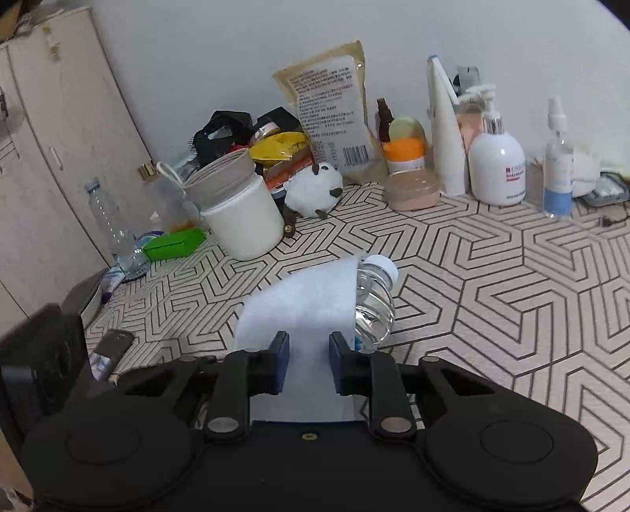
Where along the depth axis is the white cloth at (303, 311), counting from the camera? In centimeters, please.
15.1
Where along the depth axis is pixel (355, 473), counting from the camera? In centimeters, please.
4.5
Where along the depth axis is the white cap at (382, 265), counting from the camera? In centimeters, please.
20.3
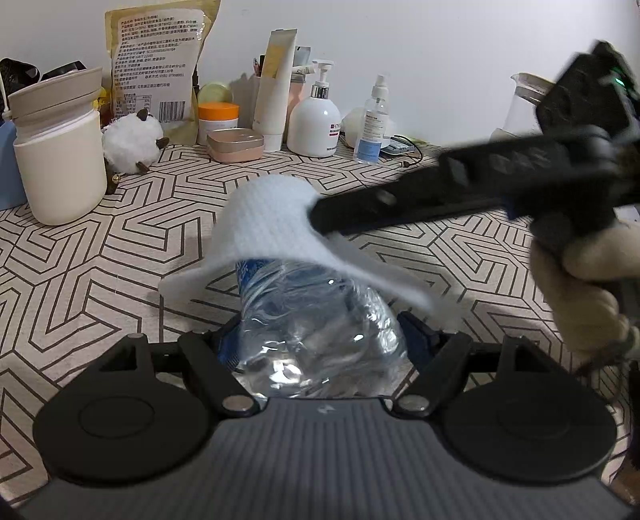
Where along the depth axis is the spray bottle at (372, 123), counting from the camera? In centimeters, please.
39.1
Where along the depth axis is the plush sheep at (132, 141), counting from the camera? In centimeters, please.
26.6
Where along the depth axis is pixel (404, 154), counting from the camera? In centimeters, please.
49.6
